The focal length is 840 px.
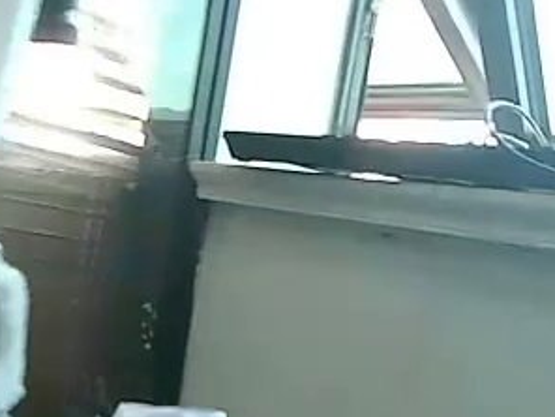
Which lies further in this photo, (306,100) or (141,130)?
(306,100)

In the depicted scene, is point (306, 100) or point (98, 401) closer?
point (98, 401)

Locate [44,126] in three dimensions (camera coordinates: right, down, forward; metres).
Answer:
(-0.192, -0.067, 0.692)

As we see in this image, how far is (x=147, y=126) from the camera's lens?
0.751 metres

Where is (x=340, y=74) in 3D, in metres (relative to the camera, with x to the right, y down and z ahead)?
(0.061, -0.132, 0.865)

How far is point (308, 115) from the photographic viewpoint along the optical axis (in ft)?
2.793

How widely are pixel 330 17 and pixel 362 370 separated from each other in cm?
39.0

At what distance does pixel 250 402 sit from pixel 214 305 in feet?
0.318

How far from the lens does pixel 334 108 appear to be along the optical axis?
86.9 centimetres

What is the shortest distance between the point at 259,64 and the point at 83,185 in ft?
0.692

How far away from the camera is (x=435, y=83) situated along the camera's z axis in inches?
42.46

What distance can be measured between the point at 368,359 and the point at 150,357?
240mm

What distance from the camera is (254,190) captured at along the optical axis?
672 millimetres

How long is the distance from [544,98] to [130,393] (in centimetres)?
51.4

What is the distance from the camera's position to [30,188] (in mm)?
685

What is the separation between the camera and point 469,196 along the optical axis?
1.682 ft

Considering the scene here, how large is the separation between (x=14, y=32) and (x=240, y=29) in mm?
676

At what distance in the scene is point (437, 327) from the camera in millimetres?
573

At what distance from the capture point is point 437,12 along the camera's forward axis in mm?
1033

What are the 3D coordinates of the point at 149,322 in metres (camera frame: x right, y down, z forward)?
(-0.117, 0.104, 0.762)
